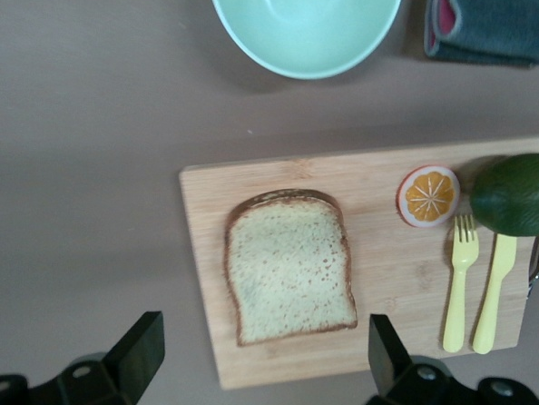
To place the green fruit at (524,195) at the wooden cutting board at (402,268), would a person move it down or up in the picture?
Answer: down
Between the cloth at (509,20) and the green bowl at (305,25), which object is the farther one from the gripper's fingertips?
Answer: the cloth
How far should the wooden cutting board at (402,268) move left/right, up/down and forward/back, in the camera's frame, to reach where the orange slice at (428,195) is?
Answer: 14 millimetres right, 70 millimetres up and 29 millimetres back
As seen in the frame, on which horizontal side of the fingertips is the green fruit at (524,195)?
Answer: right
